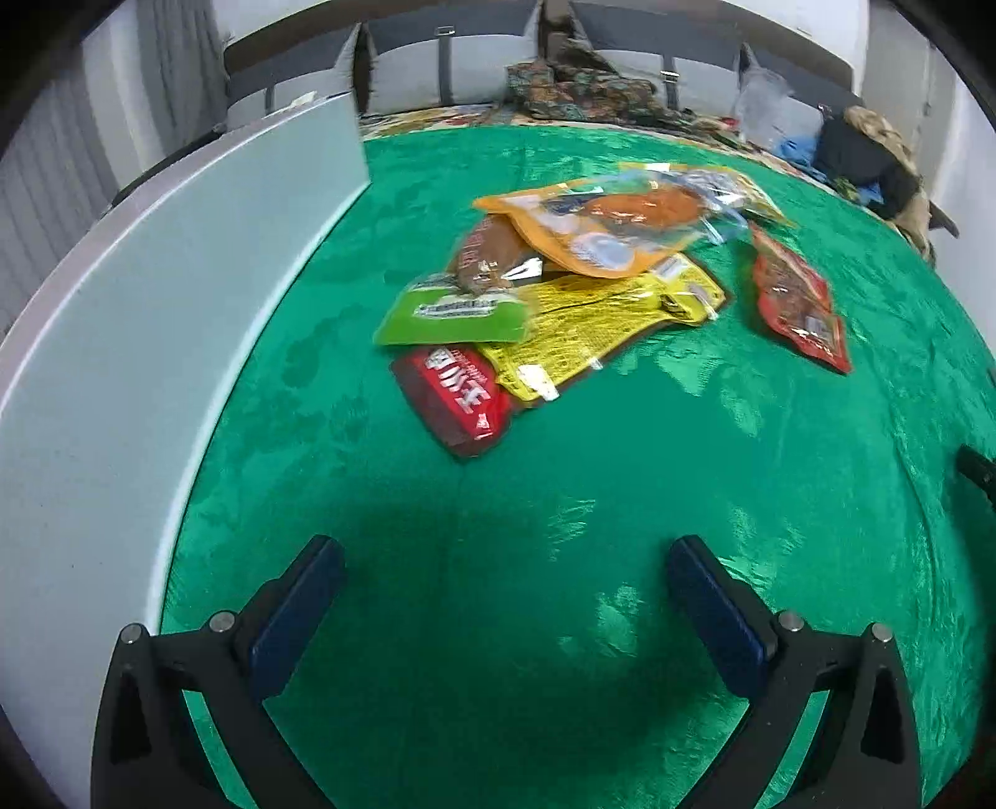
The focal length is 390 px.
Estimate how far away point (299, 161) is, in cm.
18.4
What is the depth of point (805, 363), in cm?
15.6
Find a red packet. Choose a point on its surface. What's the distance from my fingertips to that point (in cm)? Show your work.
Where the fingertips would meet: at (502, 528), depth: about 13.1 cm
Red packet: at (447, 383), depth: about 14.2 cm
Forward = object depth - fingertip depth = 14.2 - 13.1 = 1.1 cm
Right of the fingertips: about -2.0 cm
Down from the fingertips: about -5.1 cm
Total distance = sqrt(forward^2 + right^2 + down^2) = sqrt(1.1^2 + (-2.0)^2 + (-5.1)^2) = 5.6 cm
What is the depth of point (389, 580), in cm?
11.1
